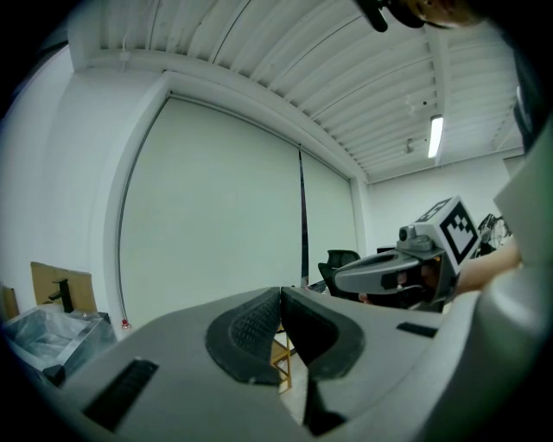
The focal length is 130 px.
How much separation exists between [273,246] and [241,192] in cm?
59.7

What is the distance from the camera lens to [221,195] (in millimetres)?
992

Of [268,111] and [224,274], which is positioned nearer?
[224,274]

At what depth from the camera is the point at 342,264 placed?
0.99 metres

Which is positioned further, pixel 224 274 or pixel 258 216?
pixel 258 216

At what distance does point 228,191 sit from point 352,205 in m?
2.55

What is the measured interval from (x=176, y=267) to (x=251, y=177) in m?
0.96

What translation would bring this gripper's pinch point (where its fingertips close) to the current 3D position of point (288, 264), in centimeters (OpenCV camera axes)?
(13.1, 42.7, 125.0)

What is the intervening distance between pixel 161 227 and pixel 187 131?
803 millimetres

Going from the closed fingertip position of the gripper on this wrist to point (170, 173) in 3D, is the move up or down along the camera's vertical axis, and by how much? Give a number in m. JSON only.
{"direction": "up", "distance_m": 0.389}

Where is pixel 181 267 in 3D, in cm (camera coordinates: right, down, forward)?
(-63.9, 32.2, 75.0)

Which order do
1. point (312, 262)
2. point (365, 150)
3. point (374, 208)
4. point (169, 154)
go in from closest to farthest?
point (169, 154)
point (312, 262)
point (365, 150)
point (374, 208)

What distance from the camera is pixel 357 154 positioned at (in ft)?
7.17

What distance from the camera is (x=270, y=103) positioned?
1.13 m

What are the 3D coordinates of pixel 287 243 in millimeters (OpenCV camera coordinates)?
(128, 253, 1372)

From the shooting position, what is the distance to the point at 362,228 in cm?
241.0

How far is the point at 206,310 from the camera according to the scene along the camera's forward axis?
2.47 inches

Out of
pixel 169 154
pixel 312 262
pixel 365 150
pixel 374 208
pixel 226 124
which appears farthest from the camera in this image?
pixel 374 208

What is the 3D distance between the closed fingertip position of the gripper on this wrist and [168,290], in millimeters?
1002

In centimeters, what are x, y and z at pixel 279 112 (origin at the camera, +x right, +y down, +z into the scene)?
(4.7, -120.8, 121.0)

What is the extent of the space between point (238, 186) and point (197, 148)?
478 millimetres

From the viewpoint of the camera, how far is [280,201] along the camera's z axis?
1.37 meters

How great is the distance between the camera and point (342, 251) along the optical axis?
1.02m

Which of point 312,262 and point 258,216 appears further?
point 312,262

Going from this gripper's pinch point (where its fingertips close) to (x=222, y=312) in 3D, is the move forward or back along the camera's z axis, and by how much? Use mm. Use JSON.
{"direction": "back", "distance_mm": 48}

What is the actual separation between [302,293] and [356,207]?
9.723ft

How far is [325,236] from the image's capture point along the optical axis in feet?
5.82
